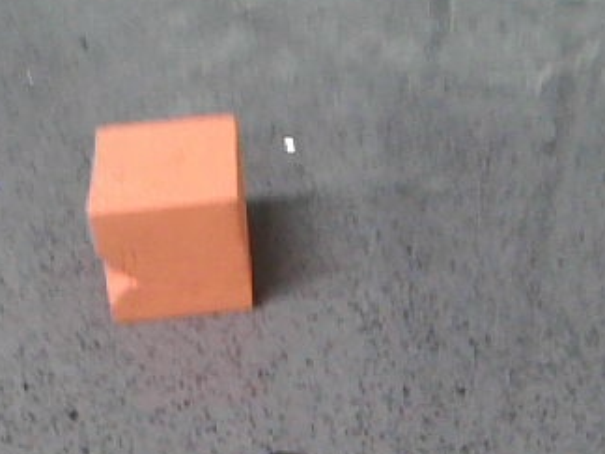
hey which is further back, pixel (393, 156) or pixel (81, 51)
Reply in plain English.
The farther one is pixel (81, 51).

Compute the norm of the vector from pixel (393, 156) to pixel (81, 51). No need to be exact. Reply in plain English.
That's roughly 0.22 meters.

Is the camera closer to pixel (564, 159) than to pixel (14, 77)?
yes

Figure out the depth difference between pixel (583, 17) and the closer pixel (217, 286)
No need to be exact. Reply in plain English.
Around 0.18 meters deeper.

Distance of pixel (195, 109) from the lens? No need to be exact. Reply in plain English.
0.51 meters or so.

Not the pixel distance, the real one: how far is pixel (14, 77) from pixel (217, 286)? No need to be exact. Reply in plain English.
I'd say 0.25 meters.

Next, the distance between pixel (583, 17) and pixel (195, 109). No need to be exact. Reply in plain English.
I'd say 0.23 meters.

